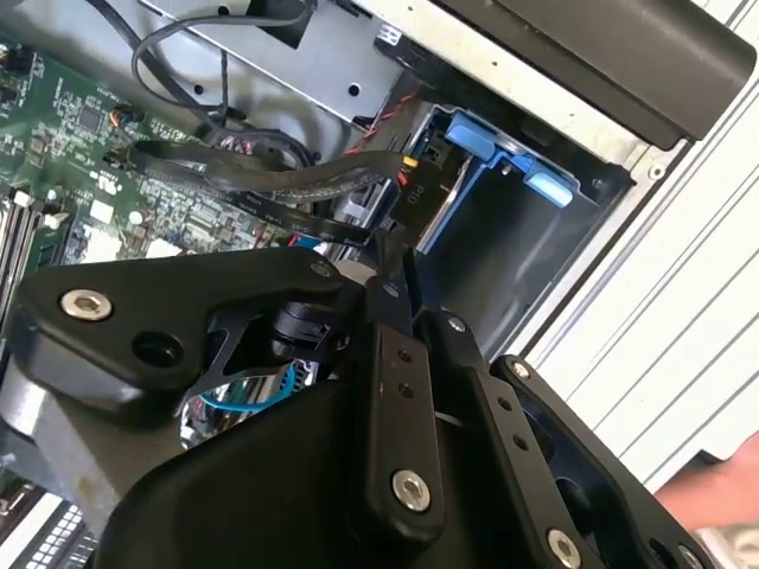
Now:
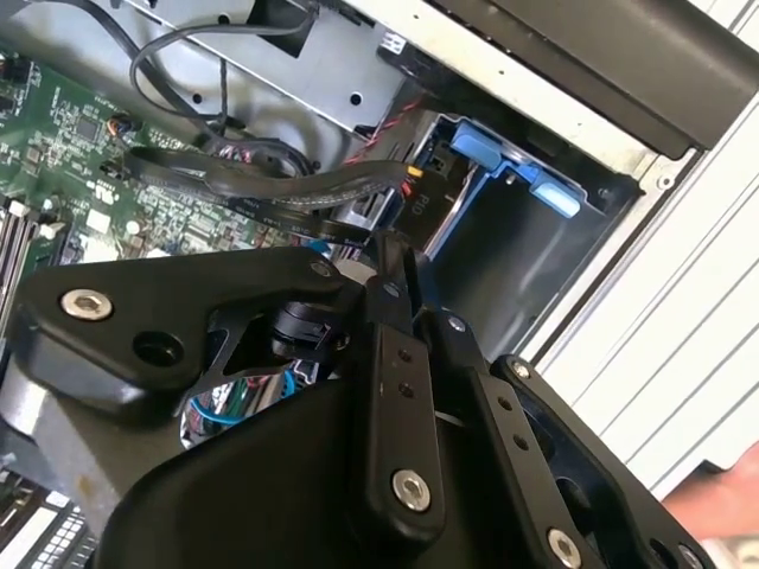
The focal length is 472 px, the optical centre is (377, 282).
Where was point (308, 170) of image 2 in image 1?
[309, 161]
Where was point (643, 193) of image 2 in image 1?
[634, 183]
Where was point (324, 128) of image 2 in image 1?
[324, 119]
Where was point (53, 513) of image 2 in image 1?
[57, 502]
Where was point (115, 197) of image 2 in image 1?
[118, 187]
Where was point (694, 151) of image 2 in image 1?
[685, 141]
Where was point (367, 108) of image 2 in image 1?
[365, 99]
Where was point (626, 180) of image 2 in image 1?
[618, 170]
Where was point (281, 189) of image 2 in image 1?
[281, 181]
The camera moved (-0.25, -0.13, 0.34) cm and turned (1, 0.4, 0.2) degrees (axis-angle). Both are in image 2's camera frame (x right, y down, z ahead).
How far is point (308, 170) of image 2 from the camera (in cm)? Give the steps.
In image 1: (309, 161)
Lens distortion: small
Corrected for the turn = (309, 161) rotated by (-1, -0.4, -0.2) degrees = (306, 170)
Disparity in x = 306 - 308 = -2 px, too small to triangulate
Depth ~ 29.4 cm
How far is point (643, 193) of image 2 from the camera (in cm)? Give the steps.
In image 1: (634, 183)
Lens distortion: small
Corrected for the turn = (634, 183) rotated by (-1, -0.4, -0.2) degrees = (629, 191)
Disparity in x = 629 - 643 = -14 px
Pixels from centre = 629 - 377 = 252 px
Depth = (focal length * move right - pixels from centre * move ahead) / disparity = (472 * (-0.25) - 252 * 0.34) / (-14) = (-118 - 85.68) / (-14) = -203.68 / (-14) = 14.5 cm
